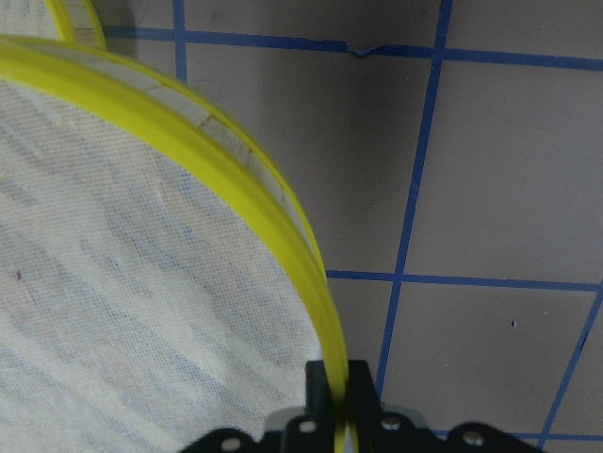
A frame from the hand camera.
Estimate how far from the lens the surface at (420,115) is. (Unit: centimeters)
42.4 cm
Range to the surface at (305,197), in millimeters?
459 mm
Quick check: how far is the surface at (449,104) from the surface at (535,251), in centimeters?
19.8 cm
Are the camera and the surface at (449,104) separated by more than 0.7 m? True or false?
false
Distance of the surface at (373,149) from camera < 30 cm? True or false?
false
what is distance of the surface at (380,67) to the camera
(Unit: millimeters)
407 mm
